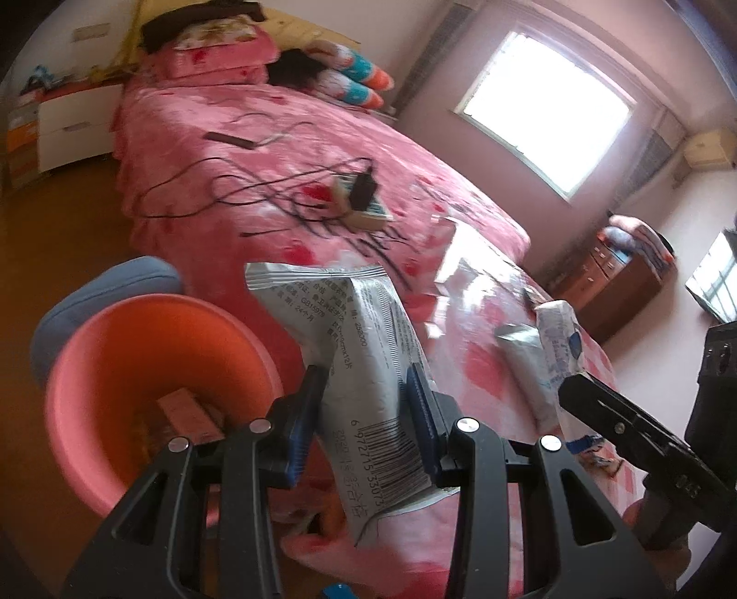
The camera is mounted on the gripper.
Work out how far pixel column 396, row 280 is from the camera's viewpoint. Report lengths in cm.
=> It's about 47.5 cm away.
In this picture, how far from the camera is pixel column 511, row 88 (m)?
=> Roughly 1.907 m.
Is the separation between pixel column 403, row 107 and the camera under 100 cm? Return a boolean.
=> false
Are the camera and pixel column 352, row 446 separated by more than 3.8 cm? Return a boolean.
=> true
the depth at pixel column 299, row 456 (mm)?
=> 73 mm from the camera.
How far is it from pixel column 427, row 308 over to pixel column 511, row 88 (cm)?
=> ~300.5 cm
